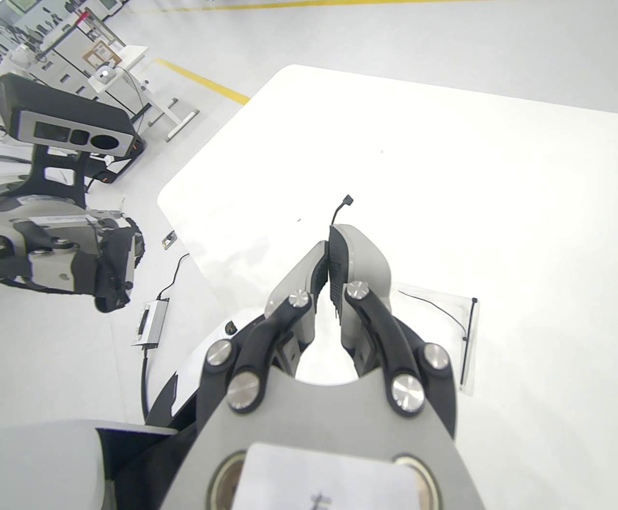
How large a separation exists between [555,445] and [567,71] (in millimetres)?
1691

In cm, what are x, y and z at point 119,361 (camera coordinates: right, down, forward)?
(-127.2, 75.4, 131.4)

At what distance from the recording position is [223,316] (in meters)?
1.188

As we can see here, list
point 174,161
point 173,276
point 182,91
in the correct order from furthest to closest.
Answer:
point 182,91 > point 174,161 > point 173,276

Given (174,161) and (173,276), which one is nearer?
(173,276)

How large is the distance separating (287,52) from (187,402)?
286.9 cm

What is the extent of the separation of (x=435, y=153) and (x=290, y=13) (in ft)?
11.225

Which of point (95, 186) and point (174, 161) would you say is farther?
point (95, 186)

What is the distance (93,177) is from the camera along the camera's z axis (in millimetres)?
2244

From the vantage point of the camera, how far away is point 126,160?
7.736 feet

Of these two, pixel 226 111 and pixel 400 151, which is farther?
pixel 226 111

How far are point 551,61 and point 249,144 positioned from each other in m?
1.650

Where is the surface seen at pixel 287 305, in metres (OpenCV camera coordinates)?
(-0.015, 0.026, 0.082)

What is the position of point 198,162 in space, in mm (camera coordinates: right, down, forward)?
(-381, -225, 630)

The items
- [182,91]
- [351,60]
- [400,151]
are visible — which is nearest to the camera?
[400,151]

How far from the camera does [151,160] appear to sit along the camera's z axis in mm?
2279

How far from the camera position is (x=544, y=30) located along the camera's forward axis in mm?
1230

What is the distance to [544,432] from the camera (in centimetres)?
20.4

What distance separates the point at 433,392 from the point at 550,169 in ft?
1.274

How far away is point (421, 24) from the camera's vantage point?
5.366 ft

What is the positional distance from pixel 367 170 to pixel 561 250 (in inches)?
11.45

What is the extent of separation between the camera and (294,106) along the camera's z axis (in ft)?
1.898

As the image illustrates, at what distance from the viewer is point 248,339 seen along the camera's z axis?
0.070 meters
